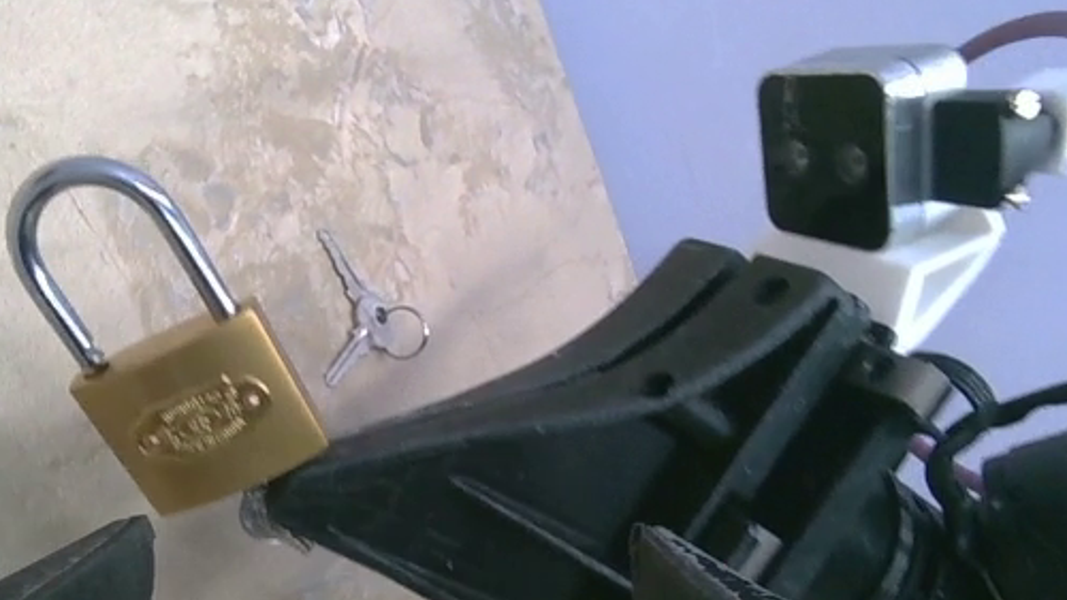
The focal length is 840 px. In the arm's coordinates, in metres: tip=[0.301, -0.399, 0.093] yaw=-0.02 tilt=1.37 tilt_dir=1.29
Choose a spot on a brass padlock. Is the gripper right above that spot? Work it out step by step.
Brass padlock: pixel (199, 406)
Where the gripper would land: (113, 596)
Gap right in the picture ≈ -0.029 m (as if seen from straight overhead; perspective puts the point's pixel right of the landing spot)
Gap up in the picture ≈ 0.021 m
Picture right, in the arm's axes = (cos(yaw), sin(yaw)) = (cos(-0.02), sin(-0.02)) = (1.000, -0.020)
Picture up, in the arm's axes = (-sin(yaw), cos(yaw)) = (0.020, 1.000)
Move = gap right × picture right + gap up × picture up = -0.029 × (1.000, -0.020) + 0.021 × (0.020, 1.000) = (-0.029, 0.022) m
Target = tip + move = (0.301, -0.399) + (-0.029, 0.022) = (0.272, -0.377) m
Length of the move = √((-0.029)² + 0.022²) = 0.036 m
Lined up (within 0.02 m)? 0.036 ≥ 0.02, so no
